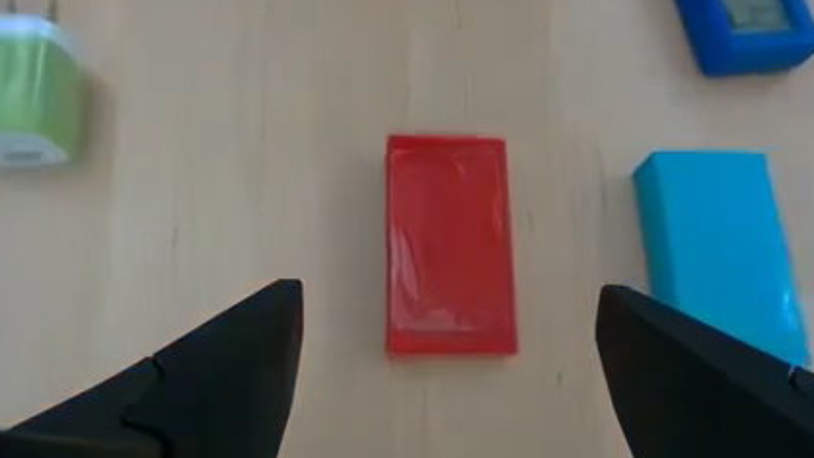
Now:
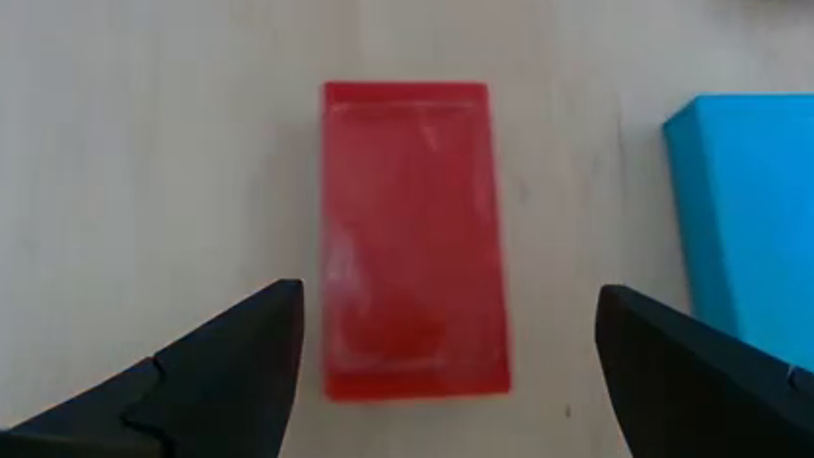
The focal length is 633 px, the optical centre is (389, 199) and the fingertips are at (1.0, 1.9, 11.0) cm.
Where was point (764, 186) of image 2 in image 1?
[702, 217]
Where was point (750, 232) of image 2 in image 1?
[692, 250]
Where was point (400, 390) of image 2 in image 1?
[437, 348]
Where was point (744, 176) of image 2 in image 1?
[688, 210]
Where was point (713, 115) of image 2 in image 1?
[666, 166]
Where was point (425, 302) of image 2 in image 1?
[457, 289]
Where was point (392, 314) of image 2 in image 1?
[434, 296]
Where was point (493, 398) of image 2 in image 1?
[505, 359]
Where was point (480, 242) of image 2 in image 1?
[497, 252]
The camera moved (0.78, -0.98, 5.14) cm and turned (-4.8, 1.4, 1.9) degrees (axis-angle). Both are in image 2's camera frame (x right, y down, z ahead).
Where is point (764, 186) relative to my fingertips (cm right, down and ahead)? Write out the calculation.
Same point in image 1: (702, 217)
Lens distortion: small
Without the rotation = (702, 217) rotated by (4.8, -1.4, -1.9) degrees = (683, 154)
Shift in x = 683 - 764 = -81 px
Pixels from centre = 683 - 389 = 294 px
Depth = (focal length * move right - pixels from centre * move ahead) / shift = (633 * 0.78 - 294 * 5.14) / (-81) = (493.74 - 1511.16) / (-81) = -1017.42 / (-81) = 12.6 cm
Right of the camera = (x - centre x) * depth / focal length = (764 - 389) * 12.6 / 633 = 7.5 cm
Down from the camera = (y - centre y) * depth / focal length = (186 - 199) * 12.6 / 633 = -0.3 cm
From the fingertips = (right, down, depth) - fingertips = (7.5, -0.3, 12.6) - (1.0, 1.9, 11.0) = (6.5, -2.2, 1.6) cm
If I closed now, would that point be between the fingertips? no
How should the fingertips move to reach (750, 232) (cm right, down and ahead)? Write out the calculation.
Same point in image 1: (692, 250)
Lens distortion: small
Without the rotation = (692, 250) rotated by (4.8, -1.4, -1.9) degrees = (673, 187)
Shift in x = 673 - 750 = -77 px
Pixels from centre = 673 - 389 = 284 px
Depth = (focal length * move right - pixels from centre * move ahead) / shift = (633 * 0.78 - 284 * 5.14) / (-77) = (493.74 - 1459.76) / (-77) = -966.02 / (-77) = 12.5 cm
Right of the camera = (x - centre x) * depth / focal length = (750 - 389) * 12.5 / 633 = 7.1 cm
Down from the camera = (y - centre y) * depth / focal length = (232 - 199) * 12.5 / 633 = 0.7 cm
From the fingertips = (right, down, depth) - fingertips = (7.1, 0.7, 12.5) - (1.0, 1.9, 11.0) = (6.1, -1.2, 1.5) cm
If I closed now, would that point be between the fingertips? no
